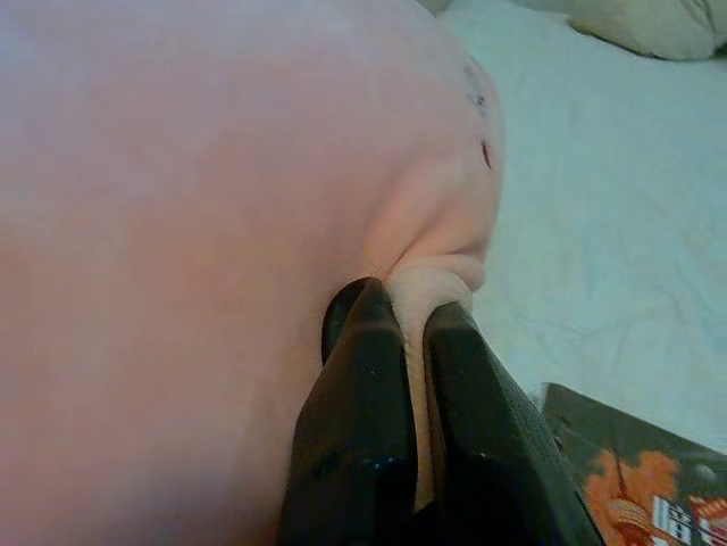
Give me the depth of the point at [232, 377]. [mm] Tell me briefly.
The point at [232, 377] sits 78 millimetres from the camera.

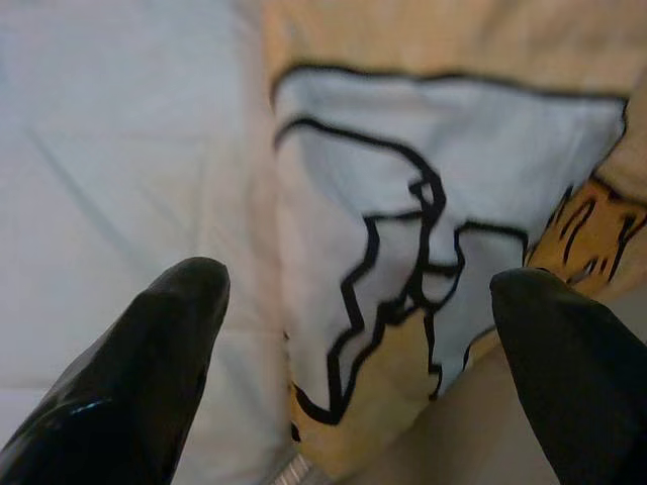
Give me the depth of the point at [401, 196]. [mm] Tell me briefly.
The point at [401, 196] sits 175 millimetres from the camera.

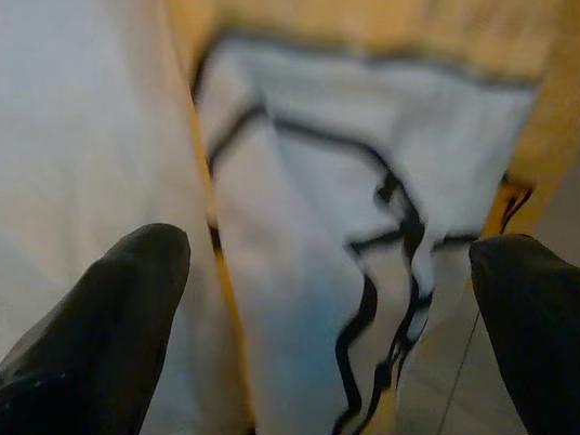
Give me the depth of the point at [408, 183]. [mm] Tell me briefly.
The point at [408, 183] sits 155 millimetres from the camera.

